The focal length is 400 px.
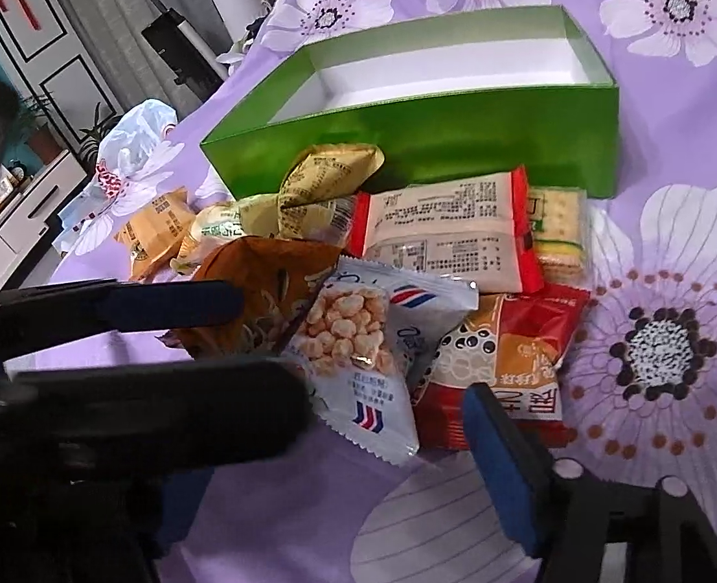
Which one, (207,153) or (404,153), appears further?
(207,153)

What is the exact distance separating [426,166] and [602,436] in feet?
0.556

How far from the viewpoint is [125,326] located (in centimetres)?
12.7

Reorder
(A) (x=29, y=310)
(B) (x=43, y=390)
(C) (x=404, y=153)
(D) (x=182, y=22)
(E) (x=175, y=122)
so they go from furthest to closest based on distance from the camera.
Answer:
(D) (x=182, y=22)
(E) (x=175, y=122)
(C) (x=404, y=153)
(A) (x=29, y=310)
(B) (x=43, y=390)

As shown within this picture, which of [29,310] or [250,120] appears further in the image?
[250,120]

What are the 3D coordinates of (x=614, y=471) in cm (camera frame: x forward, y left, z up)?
(11.1, -9.2, -6.5)

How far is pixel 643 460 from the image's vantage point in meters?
0.108

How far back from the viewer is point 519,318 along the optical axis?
0.473 feet

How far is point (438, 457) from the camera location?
139mm

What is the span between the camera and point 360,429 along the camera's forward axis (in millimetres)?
128

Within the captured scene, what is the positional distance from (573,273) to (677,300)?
55mm

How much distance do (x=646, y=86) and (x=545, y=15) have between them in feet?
0.365

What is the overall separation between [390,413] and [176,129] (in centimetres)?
55.9

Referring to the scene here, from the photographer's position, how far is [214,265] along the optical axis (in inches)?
6.94

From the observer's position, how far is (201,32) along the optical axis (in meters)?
1.293

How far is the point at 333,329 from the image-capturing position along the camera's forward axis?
136 mm

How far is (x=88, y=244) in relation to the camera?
1.268 feet

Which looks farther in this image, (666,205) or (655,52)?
(655,52)

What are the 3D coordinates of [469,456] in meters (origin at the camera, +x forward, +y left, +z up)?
(0.135, -0.041, -0.061)

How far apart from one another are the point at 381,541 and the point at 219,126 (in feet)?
0.934

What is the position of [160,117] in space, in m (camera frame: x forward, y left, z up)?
(0.763, 0.449, 0.395)

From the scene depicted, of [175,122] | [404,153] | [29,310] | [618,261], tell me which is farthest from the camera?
[175,122]

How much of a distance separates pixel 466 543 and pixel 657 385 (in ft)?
0.316
